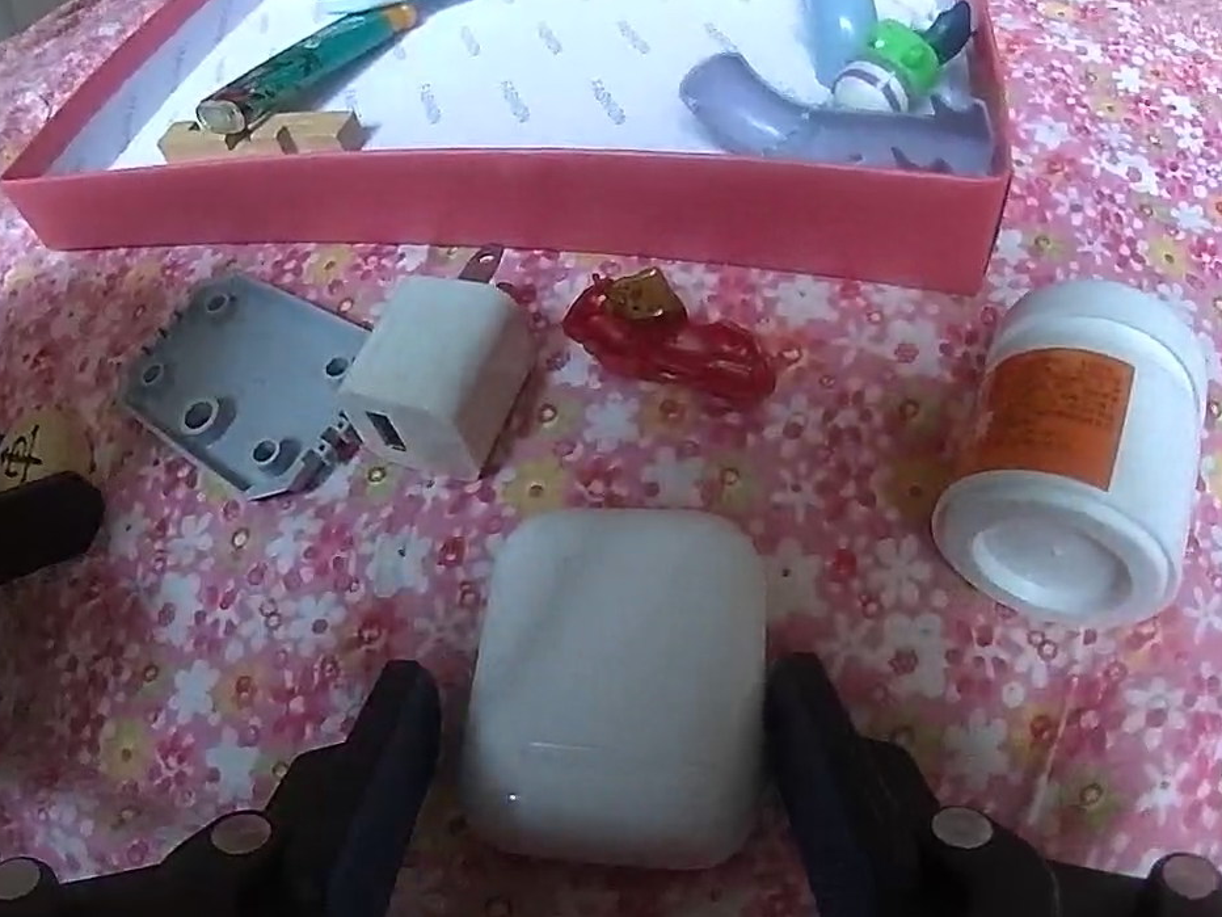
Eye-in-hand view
Q1. If you cut the photo vertically between the blue tube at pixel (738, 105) and the white cube at pixel (433, 385), would the white cube at pixel (433, 385) be on the left-hand piece?
A1. Yes.

Q2. With a dark bar growing down from the image's top, would the blue tube stay uncovered longer than the white cube at pixel (433, 385)?
A2. No.

Q3. Of the blue tube and the white cube at pixel (433, 385), how many sit further left in the photo than the white cube at pixel (433, 385): one or none?
A3. None.

